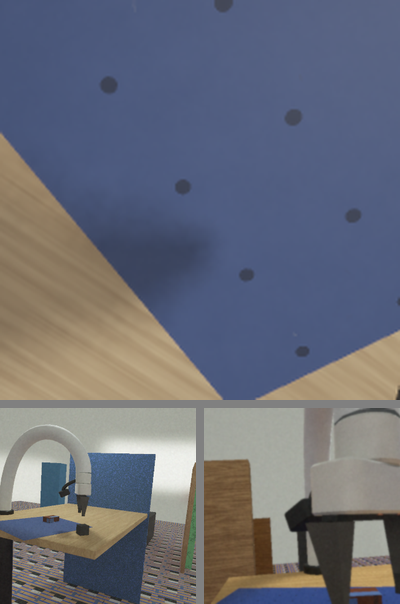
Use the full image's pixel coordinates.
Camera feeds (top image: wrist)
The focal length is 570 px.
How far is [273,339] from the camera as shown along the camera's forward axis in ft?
0.553

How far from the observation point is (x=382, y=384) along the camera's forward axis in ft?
0.587

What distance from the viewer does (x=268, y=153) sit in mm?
145

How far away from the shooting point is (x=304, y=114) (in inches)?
5.58

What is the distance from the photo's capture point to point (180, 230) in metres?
0.152

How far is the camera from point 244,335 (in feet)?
0.549

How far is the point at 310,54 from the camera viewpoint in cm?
13.6
